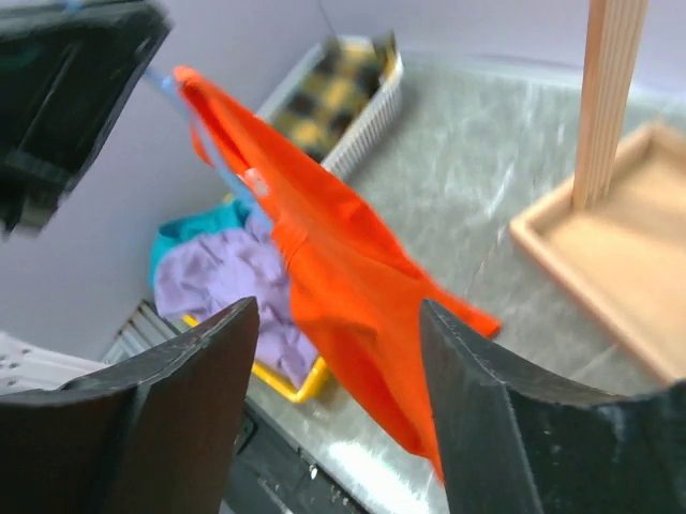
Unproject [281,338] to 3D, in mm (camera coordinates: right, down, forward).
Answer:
(-111, 133, 670)

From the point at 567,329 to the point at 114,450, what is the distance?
0.56 metres

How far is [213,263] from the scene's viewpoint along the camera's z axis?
2.342ft

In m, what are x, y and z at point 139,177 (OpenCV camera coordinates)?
(-0.381, -0.140, 0.754)

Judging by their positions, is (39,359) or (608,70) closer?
(608,70)

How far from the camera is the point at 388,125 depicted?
809 mm

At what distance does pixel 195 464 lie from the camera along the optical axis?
9.2cm

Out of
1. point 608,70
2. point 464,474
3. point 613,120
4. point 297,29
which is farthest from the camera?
point 297,29

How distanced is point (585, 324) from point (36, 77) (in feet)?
1.88

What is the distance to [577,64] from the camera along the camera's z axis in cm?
69.7

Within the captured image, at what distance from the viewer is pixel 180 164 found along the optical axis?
80.2 cm

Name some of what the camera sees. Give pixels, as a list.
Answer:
- t-shirt (343, 269)

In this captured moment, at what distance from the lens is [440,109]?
778 mm

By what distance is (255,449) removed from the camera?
24.47 inches

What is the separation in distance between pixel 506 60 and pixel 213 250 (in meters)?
0.63

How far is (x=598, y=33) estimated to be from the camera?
34.8cm

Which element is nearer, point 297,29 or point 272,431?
point 272,431

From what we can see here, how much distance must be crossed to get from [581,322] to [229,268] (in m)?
0.51
